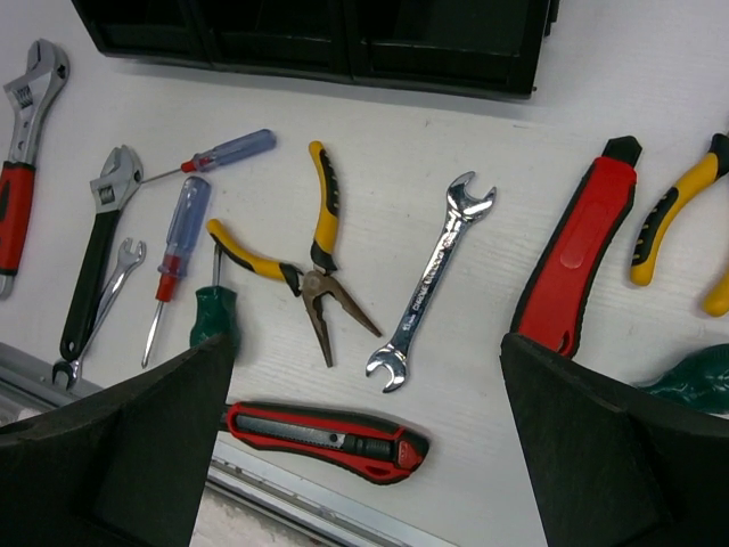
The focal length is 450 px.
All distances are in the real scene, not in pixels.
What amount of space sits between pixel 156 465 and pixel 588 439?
0.092 meters

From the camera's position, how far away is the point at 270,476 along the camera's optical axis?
32.5 centimetres

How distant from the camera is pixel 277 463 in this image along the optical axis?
323 millimetres

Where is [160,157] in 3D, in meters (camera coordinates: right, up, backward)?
(-0.181, 0.103, -0.384)

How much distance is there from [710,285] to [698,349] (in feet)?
0.121

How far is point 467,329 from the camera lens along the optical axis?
291 millimetres

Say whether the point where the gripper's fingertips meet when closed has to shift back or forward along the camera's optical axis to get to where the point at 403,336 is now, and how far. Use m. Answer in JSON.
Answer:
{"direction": "forward", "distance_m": 0.151}

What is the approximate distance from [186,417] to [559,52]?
1.010ft

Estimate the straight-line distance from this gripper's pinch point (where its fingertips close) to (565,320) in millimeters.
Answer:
156

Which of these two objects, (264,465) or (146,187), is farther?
(146,187)

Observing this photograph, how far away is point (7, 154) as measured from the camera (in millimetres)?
444

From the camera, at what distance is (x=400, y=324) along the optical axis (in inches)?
11.89

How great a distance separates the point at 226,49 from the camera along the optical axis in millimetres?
332

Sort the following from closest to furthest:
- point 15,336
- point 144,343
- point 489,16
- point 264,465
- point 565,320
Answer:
point 565,320 → point 489,16 → point 264,465 → point 144,343 → point 15,336

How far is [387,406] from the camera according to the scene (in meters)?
0.302

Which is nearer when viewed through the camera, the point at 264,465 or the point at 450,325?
the point at 450,325

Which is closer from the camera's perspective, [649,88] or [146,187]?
[649,88]

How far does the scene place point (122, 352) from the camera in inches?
14.78

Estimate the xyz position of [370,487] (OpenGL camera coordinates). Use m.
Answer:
(0.000, -0.142, -0.300)

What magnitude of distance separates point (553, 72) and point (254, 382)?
300 mm

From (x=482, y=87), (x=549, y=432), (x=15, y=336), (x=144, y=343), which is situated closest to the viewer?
(x=549, y=432)

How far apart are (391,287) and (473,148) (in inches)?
4.31

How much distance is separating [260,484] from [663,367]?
279 mm

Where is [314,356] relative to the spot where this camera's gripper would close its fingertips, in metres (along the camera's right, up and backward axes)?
(-0.038, -0.034, -0.173)

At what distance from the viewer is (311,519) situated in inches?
12.28

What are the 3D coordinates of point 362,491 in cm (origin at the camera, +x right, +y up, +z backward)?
(-0.5, -14.5, -30.1)

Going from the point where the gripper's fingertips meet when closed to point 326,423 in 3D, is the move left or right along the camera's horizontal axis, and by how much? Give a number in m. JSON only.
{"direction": "left", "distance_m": 0.027}
